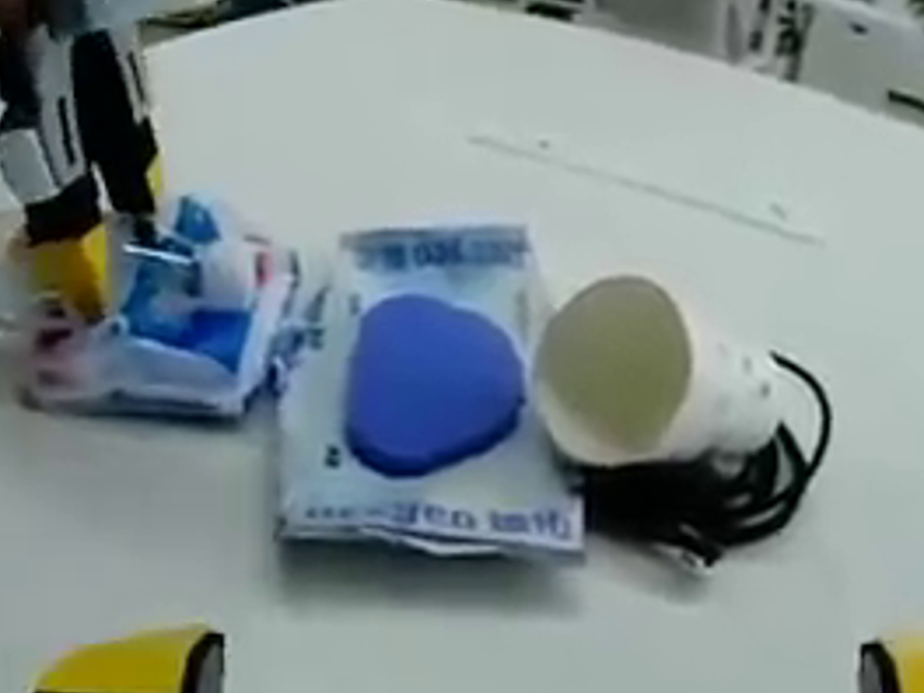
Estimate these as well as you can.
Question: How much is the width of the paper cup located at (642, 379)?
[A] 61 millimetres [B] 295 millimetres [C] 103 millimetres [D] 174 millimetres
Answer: A

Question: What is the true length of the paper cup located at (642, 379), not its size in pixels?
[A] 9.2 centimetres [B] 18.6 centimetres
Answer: A

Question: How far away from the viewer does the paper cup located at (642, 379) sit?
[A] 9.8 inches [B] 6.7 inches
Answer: A

